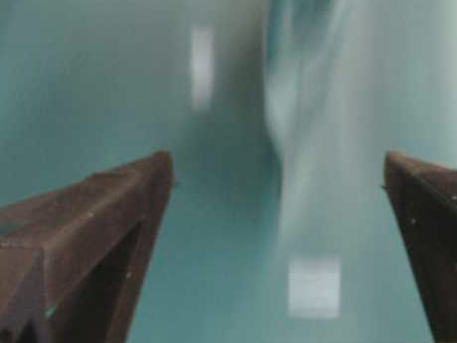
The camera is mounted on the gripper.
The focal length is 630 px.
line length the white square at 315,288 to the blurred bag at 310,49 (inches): 4
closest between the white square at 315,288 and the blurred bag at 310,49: white square
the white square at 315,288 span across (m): 0.02
